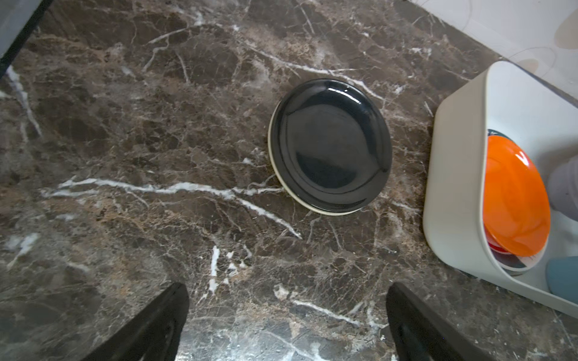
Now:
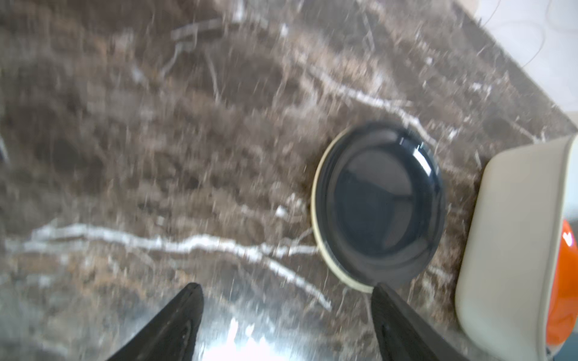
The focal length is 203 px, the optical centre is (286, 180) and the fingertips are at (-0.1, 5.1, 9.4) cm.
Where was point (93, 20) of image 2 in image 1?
[94, 41]
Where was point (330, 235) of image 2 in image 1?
[289, 173]
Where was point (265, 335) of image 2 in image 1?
[244, 260]
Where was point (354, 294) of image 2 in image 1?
[322, 226]
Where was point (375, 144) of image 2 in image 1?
[314, 95]
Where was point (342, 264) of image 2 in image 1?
[305, 197]
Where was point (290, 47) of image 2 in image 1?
[241, 40]
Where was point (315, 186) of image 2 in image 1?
[269, 135]
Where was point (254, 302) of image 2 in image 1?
[231, 233]
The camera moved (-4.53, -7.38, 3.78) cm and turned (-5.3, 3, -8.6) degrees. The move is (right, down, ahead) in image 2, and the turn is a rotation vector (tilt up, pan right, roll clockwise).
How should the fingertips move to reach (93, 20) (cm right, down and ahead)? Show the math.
Same point in image 1: (94, 41)
Lens distortion: small
With the camera's turn undone = (94, 41) rotated by (5.3, -3, 8.6) degrees = (84, -30)
Disparity in y = -30 − 20 = -50 px
Pixels from centre = -30 − 180 = -210 px
Depth = (focal length × move down − pixels from centre × move ahead) / disparity = (203 × (-7.38) − (-210) × 3.78) / (-50) = (-1498.14 − (-793.8)) / (-50) = -704.34 / (-50) = 14.1 cm
Right of the camera ≈ -13.5 cm
Down from the camera ≈ -10.4 cm
Offset = (right, down, depth) − fingertips = (-13.5, -10.4, 14.1) − (-0.1, 5.1, 9.4) = (-13.4, -15.5, 4.7) cm
Between the fingers? no
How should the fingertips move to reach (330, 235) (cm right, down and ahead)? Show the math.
Same point in image 1: (289, 173)
Lens distortion: small
With the camera's turn undone = (289, 173) rotated by (5.3, -3, 8.6) degrees = (281, 154)
Disparity in y = 154 − 235 = -81 px
Pixels from centre = 154 − 180 = -26 px
Depth = (focal length × move down − pixels from centre × move ahead) / disparity = (203 × (-7.38) − (-26) × 3.78) / (-81) = (-1498.14 − (-98.28)) / (-81) = -1399.86 / (-81) = 17.3 cm
Right of the camera ≈ 3.7 cm
Down from the camera ≈ 4.4 cm
Offset = (right, down, depth) − fingertips = (3.7, 4.4, 17.3) − (-0.1, 5.1, 9.4) = (3.8, -0.7, 7.9) cm
Between the fingers? no
